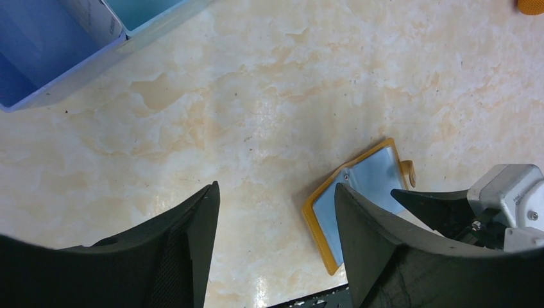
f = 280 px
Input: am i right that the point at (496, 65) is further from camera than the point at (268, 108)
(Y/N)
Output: Y
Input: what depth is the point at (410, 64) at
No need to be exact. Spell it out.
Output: Three hundred fifty-one millimetres
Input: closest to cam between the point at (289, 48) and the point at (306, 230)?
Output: The point at (289, 48)
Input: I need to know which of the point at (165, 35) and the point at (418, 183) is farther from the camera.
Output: The point at (418, 183)
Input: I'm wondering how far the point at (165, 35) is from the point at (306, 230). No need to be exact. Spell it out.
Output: Two hundred forty-nine millimetres
